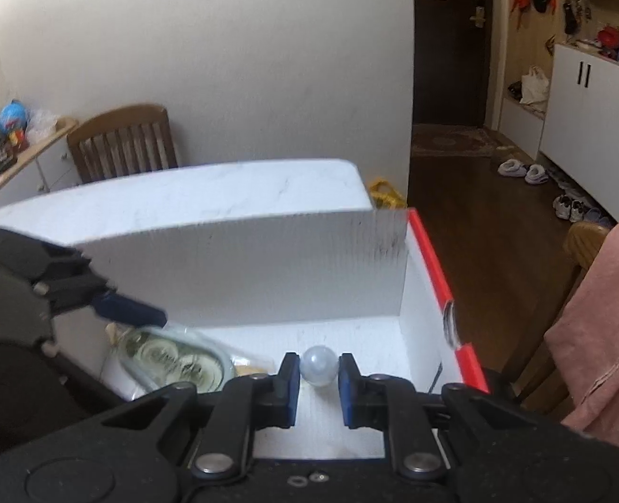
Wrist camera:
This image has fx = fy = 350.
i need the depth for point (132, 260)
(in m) About 0.261 meters from the camera.
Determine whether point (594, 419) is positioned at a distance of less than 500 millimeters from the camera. yes
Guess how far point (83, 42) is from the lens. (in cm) That's 95.3 centimeters.
